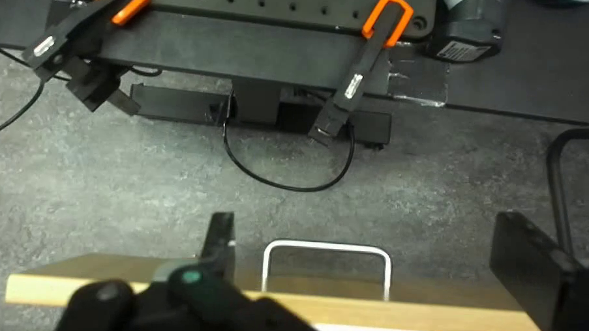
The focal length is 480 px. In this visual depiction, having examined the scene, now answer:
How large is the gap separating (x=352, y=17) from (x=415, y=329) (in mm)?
242

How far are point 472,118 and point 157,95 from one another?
810 millimetres

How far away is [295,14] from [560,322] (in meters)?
0.336

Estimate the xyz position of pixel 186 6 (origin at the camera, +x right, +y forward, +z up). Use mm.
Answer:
(-88, 385, 129)

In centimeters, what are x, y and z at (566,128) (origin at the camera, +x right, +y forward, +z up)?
(68.5, 125.0, 9.5)

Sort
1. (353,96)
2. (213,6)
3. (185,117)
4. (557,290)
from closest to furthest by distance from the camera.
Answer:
1. (557,290)
2. (353,96)
3. (213,6)
4. (185,117)

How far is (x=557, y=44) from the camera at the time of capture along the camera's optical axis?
404 millimetres

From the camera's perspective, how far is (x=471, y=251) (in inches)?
48.78

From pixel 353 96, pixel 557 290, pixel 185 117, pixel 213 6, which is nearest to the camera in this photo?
pixel 557 290

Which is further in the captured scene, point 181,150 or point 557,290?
point 181,150

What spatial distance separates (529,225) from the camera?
0.144 meters

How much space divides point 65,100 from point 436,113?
0.968 metres

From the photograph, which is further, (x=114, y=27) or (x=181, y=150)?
(x=181, y=150)

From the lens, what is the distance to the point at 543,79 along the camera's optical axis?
402 mm

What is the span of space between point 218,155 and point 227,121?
0.107m

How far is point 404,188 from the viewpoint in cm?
124.9

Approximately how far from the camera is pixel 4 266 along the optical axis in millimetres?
1174

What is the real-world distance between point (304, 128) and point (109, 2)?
0.857 meters

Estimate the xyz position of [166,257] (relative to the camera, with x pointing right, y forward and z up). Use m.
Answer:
(-0.328, 1.203, -0.236)

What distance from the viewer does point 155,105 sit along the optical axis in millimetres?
1168

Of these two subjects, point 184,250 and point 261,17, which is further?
point 184,250

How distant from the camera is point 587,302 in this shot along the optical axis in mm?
101

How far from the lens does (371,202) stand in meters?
1.243
